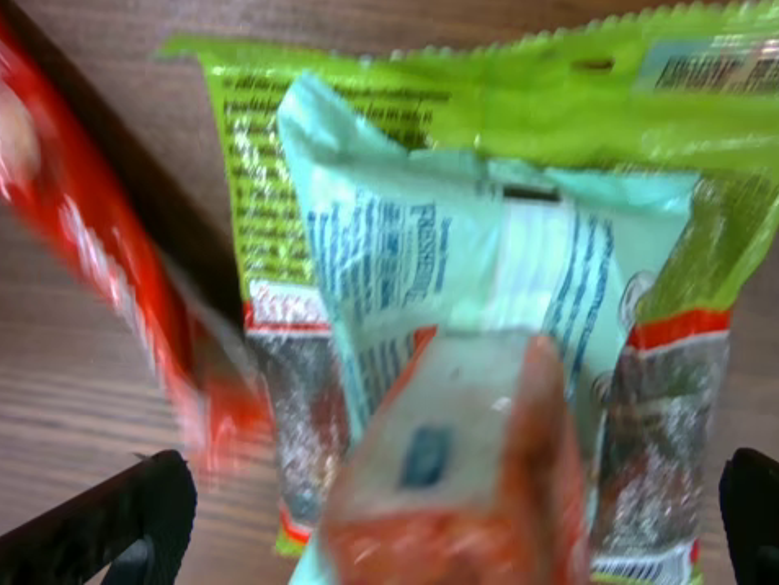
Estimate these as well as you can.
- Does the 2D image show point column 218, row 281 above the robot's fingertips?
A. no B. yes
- B. yes
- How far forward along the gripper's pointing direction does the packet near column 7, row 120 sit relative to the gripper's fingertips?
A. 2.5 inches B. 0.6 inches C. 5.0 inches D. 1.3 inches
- A. 2.5 inches
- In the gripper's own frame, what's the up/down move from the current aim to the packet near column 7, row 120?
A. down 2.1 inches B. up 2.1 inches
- B. up 2.1 inches
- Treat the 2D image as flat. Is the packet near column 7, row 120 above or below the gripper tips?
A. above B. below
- A. above
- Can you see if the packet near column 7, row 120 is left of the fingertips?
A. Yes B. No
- A. Yes
